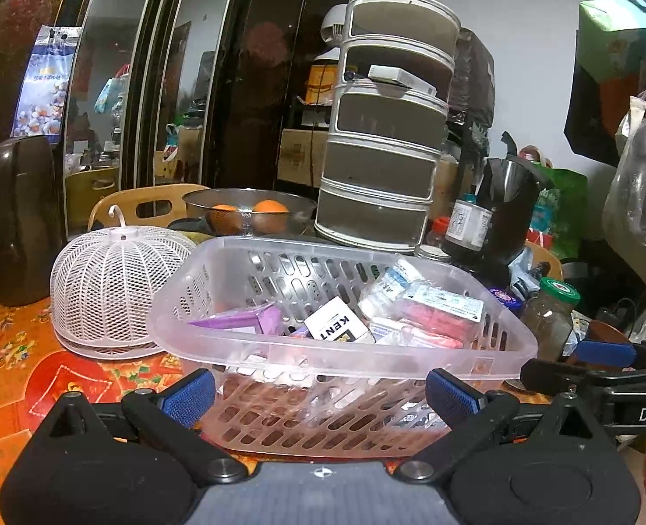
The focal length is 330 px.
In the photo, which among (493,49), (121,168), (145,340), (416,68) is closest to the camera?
(145,340)

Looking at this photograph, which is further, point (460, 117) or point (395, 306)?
point (460, 117)

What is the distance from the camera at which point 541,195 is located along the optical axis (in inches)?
34.83

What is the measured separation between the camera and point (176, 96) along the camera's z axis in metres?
2.017

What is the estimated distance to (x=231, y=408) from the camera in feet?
0.673

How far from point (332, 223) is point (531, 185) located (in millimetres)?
396

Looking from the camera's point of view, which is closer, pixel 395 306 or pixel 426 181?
pixel 395 306

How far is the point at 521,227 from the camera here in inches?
20.29

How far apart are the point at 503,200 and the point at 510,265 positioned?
0.120m

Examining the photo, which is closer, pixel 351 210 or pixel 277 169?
pixel 351 210

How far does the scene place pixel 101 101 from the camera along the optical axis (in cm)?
174.2

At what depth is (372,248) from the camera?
605mm

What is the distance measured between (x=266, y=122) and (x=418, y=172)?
0.897 m

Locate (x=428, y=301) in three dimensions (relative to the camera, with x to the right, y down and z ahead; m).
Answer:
(0.088, 0.032, 0.262)

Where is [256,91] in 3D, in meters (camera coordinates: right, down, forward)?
(-0.262, -0.699, 1.173)

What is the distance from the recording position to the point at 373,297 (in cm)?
31.8

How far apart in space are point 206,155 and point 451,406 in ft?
4.031

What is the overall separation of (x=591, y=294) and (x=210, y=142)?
4.525ft

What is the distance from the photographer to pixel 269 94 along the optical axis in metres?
1.228

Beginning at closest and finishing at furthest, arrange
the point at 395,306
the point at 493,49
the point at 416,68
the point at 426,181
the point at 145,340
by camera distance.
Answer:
the point at 395,306, the point at 145,340, the point at 416,68, the point at 426,181, the point at 493,49

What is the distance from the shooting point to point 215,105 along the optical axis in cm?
107.0

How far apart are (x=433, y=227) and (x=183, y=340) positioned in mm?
509

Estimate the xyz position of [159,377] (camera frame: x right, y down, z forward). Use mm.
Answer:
(-171, 117, 294)
